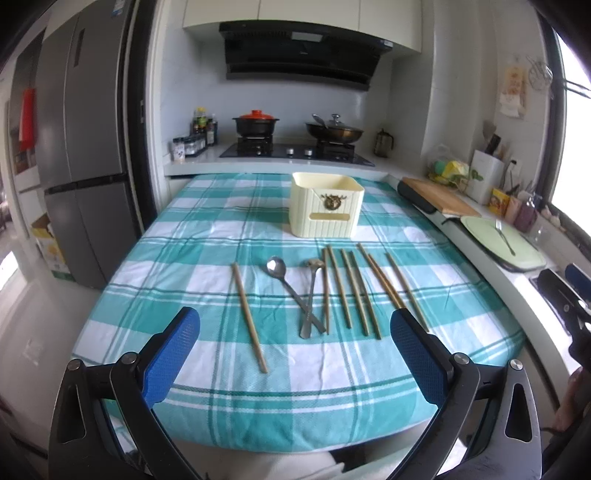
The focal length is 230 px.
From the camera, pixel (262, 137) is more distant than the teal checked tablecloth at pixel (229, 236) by 58 cm.
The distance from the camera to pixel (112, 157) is 73 cm.
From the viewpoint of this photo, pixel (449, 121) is 89 cm away.
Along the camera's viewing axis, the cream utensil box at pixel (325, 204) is 50 cm out.
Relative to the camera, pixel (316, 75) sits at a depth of 109 cm.
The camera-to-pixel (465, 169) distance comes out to 81 cm.
